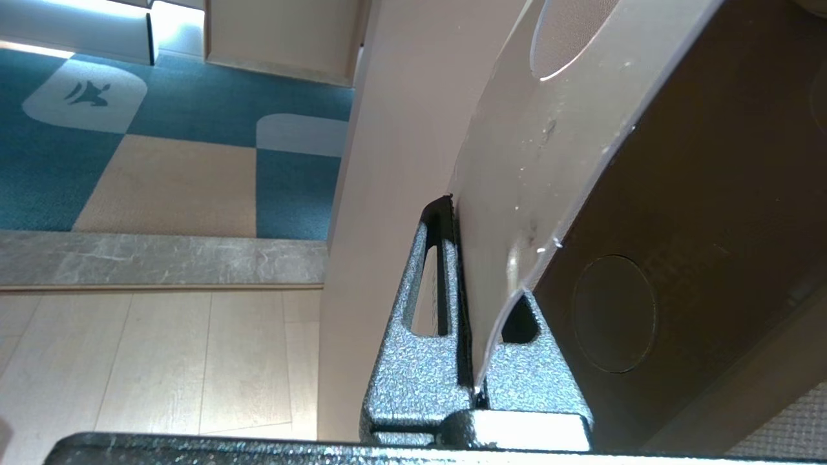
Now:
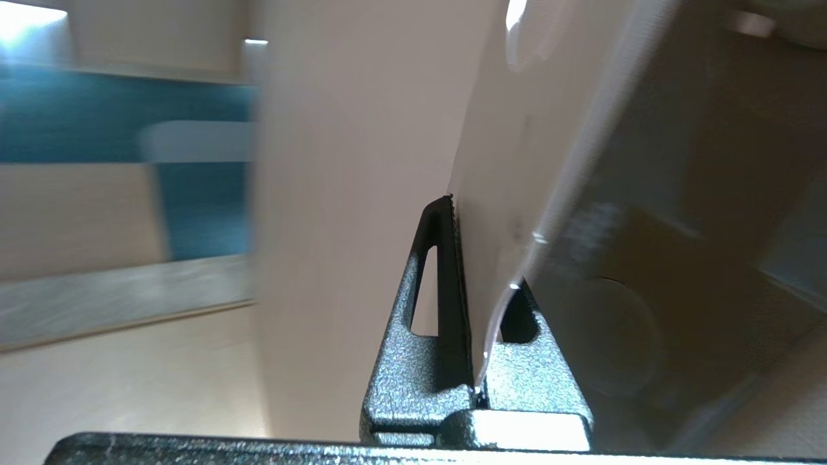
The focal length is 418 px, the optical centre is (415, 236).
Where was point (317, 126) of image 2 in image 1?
[401, 121]
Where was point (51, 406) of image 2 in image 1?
[148, 344]
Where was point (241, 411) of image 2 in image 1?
[299, 384]
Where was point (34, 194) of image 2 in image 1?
[165, 164]
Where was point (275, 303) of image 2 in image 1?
[343, 287]
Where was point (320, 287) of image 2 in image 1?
[382, 273]
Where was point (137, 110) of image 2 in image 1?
[256, 101]
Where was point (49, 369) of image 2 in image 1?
[152, 313]
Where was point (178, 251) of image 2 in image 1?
[271, 230]
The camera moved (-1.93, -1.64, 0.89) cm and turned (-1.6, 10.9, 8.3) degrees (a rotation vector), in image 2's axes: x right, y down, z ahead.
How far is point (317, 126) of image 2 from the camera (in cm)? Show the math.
Same point in image 1: (401, 121)
Lens distortion: small
Without the rotation = (401, 121) rotated by (1.6, -10.9, -8.3) degrees = (302, 114)
Disparity in x = 302 − 317 = -15 px
Pixels from centre = 302 − 415 = -113 px
Depth = (focal length × move right − pixels from centre × move ahead) ÷ disparity = (418 × (-1.93) − (-113) × 0.89) ÷ (-15) = (-806.74 − (-100.57)) ÷ (-15) = -706.17 ÷ (-15) = 47.1 cm
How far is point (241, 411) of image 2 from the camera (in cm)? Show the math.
Same point in image 1: (299, 384)
Lens distortion: small
Without the rotation = (299, 384) rotated by (1.6, -10.9, -8.3) degrees = (233, 403)
Disparity in x = 233 − 241 = -8 px, too small to triangulate
Depth ≈ 99.2 cm
